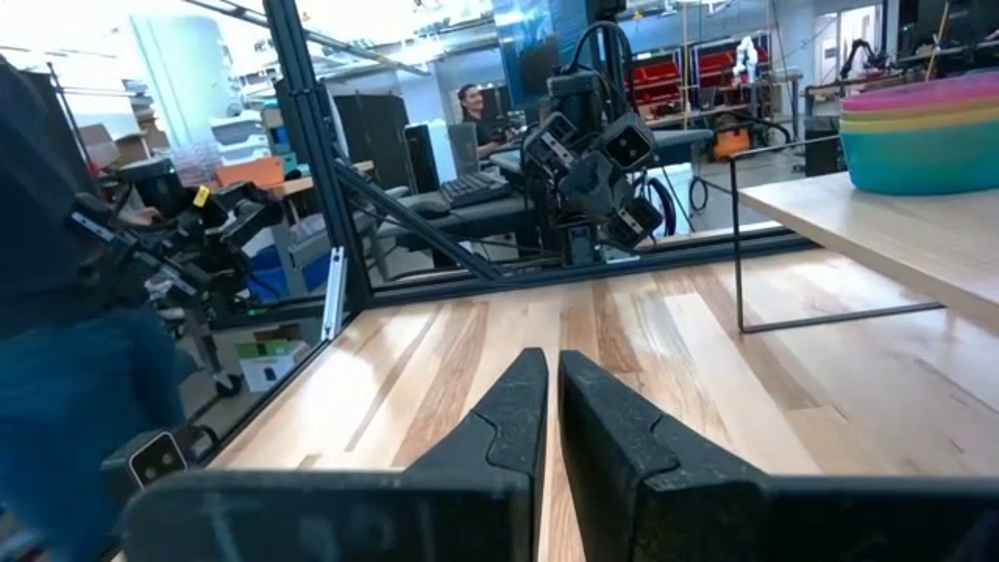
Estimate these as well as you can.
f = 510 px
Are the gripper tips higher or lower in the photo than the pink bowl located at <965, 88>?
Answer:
Lower
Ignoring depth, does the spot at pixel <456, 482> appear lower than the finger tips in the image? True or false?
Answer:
True
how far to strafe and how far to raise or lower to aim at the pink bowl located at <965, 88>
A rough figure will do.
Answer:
Right 290 mm; up 60 mm
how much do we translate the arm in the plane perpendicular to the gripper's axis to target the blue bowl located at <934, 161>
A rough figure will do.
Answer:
Right 276 mm; up 14 mm
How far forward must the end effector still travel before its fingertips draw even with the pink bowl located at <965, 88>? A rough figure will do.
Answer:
260 mm
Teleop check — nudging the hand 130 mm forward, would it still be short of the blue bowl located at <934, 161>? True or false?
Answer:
True
